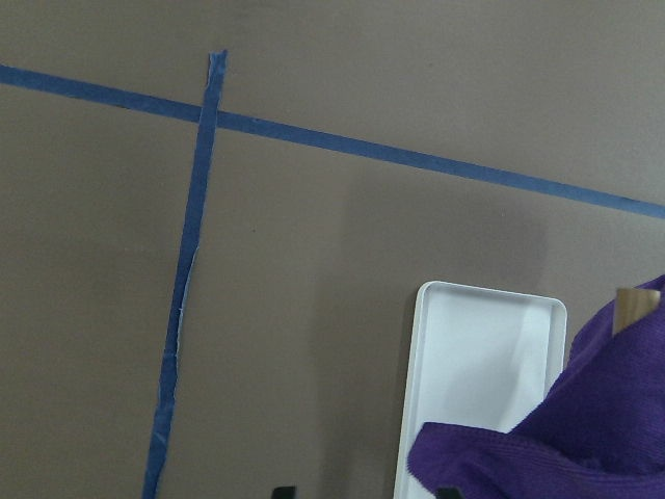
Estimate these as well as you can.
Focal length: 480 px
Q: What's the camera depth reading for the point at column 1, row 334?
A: 0.245 m
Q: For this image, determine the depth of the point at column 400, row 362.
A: 0.299 m
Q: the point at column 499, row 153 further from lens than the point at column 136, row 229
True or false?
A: True
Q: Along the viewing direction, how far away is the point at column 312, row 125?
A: 0.294 m
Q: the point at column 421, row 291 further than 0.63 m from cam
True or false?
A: False
